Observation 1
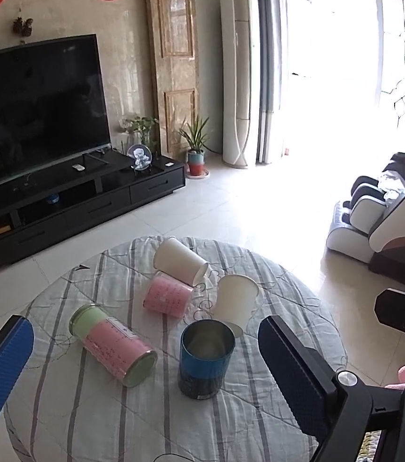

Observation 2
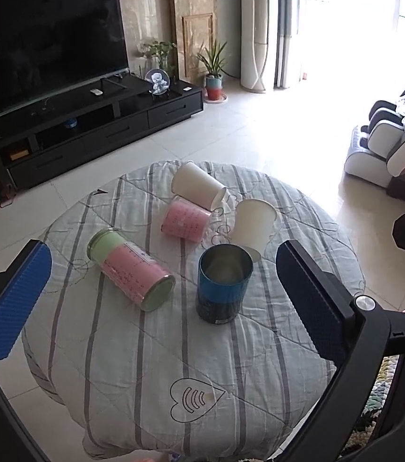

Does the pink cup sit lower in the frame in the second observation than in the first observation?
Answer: no
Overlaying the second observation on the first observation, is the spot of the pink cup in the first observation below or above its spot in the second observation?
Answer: below
